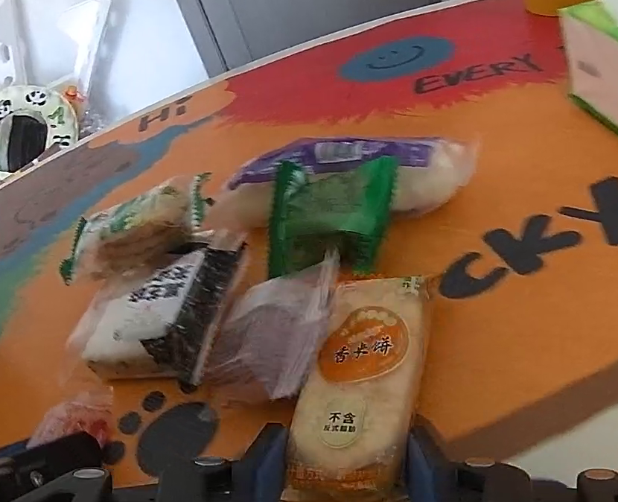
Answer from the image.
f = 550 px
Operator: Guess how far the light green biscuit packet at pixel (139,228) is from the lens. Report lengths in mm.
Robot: 246
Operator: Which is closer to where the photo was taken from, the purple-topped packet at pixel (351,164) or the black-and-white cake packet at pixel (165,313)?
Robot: black-and-white cake packet
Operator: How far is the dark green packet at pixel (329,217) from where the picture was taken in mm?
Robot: 228
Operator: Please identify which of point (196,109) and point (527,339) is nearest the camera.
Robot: point (527,339)
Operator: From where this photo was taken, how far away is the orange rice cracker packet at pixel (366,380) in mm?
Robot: 142
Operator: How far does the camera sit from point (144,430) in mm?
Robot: 209
